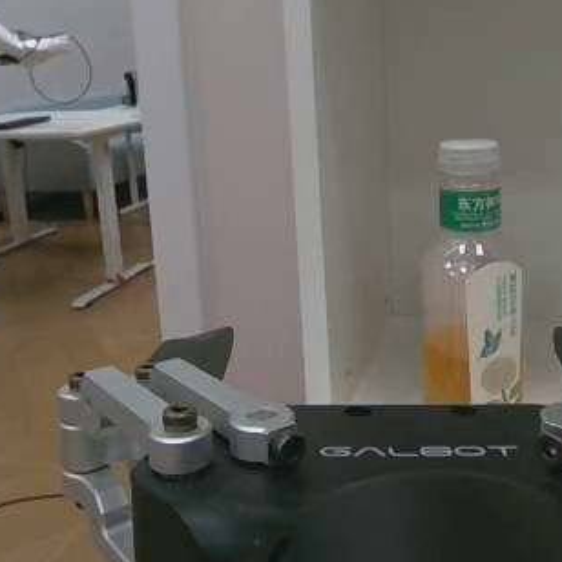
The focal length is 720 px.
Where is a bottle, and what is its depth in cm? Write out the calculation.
Location: (471, 285)
Edges: (422, 270), (520, 270)
Apparent size = 520 − 422 = 98 px
Actual size ≈ 6.5 cm
Depth = focal length × actual size ÷ apparent size = 720 × 6.5 ÷ 98 = 47.8 cm
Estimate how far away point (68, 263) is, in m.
3.441
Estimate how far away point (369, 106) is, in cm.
61.3
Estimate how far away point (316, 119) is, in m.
0.458
